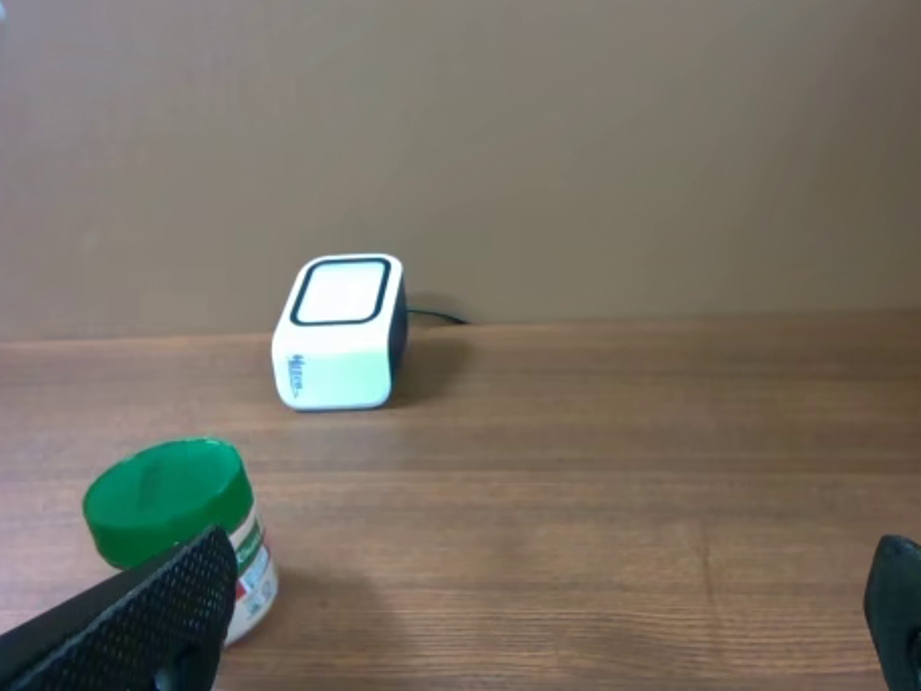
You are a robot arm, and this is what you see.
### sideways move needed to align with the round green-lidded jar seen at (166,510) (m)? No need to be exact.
0.17 m left

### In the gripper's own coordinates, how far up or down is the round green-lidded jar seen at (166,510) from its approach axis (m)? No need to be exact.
0.12 m down

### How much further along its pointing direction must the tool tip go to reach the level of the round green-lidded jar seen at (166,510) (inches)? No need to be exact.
About 6 in

